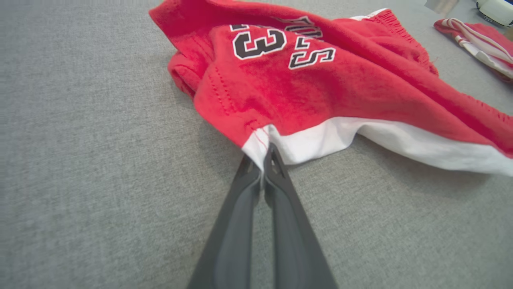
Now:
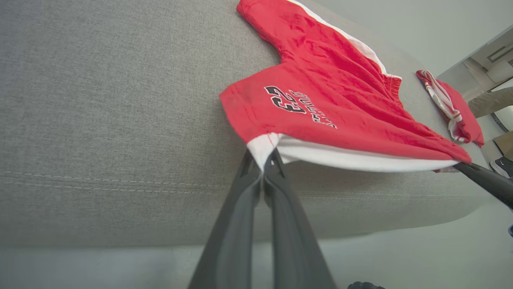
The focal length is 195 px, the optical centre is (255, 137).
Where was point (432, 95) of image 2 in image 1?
[474, 54]
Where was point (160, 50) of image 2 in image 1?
out of view
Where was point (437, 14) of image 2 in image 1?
out of view
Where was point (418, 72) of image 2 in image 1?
[438, 24]
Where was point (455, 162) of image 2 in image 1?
out of view
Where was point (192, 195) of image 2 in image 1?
out of view
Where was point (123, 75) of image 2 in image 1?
out of view
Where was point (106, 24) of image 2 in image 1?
out of view
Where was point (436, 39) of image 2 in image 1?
out of view
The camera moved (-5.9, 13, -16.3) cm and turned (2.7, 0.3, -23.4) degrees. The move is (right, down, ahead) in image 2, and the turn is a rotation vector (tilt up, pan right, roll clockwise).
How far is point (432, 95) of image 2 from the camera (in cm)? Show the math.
Same point in image 1: (474, 54)
Lens distortion: too large to triangulate
Estimated depth ≈ 45.7 cm
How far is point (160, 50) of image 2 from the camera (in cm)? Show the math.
Same point in image 1: out of view, so can't triangulate
Estimated depth ≈ 20.6 cm
